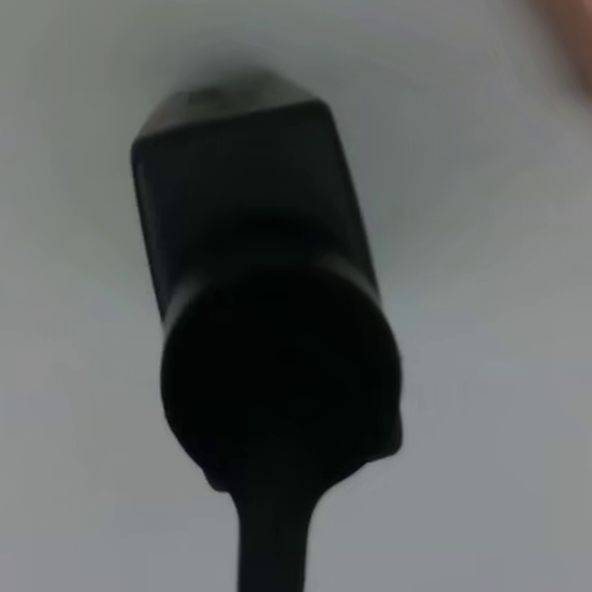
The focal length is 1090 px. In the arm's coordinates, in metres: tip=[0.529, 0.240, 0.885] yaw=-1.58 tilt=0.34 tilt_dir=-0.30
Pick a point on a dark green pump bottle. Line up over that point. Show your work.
Dark green pump bottle: pixel (265, 342)
Spot straight below the gripper: (274, 423)
Error right in the picture ≈ -0.001 m
Error up in the picture ≈ 0.010 m
Picture right, in the arm's axes = (cos(yaw), sin(yaw)) = (cos(-1.58), sin(-1.58)) = (-0.009, -1.000)
Picture up, in the arm's axes = (-sin(yaw), cos(yaw)) = (1.000, -0.009)
Move = error right * picture right + error up * picture up = -0.001 * (-0.009, -1.000) + 0.010 * (1.000, -0.009) = (0.010, 0.001) m
Goal = tip + move = (0.529, 0.240) + (0.010, 0.001) = (0.539, 0.241) m
Distance to move = sqrt(0.010^2 + 0.001^2) = 0.010 m
Lined up before the move (within 0.02 m)? 0.010 < 0.02, so yes
